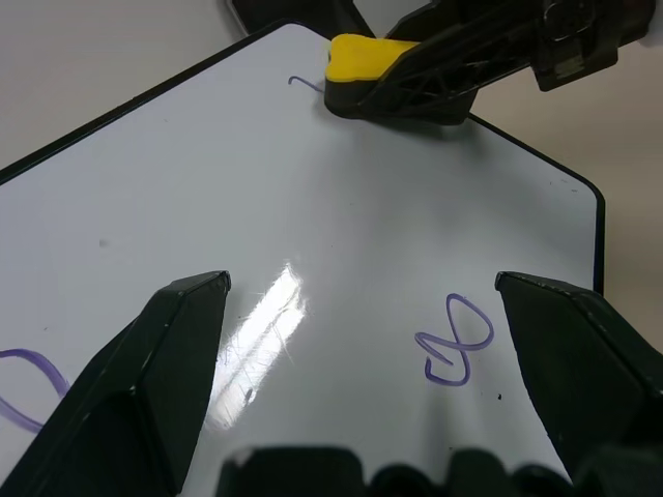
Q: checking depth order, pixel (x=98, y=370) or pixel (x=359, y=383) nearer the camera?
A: Pixel (x=98, y=370).
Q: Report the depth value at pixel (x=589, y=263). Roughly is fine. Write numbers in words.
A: Eighteen centimetres.
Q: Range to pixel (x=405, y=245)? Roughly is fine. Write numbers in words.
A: Sixteen centimetres.
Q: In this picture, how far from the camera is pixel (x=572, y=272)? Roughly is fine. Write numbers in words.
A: Eighteen centimetres.
